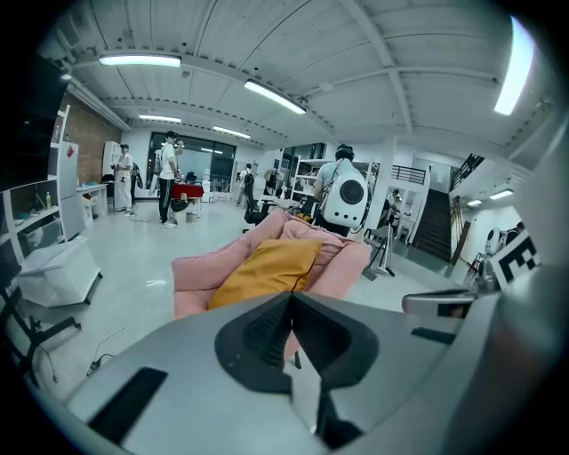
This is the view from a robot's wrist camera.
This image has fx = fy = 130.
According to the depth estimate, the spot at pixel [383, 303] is 1.3 m from the camera.
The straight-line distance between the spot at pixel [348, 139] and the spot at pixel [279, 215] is 3.4 m.
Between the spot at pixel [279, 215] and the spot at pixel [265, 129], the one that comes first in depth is the spot at pixel [279, 215].
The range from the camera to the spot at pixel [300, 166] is 3.6 m.
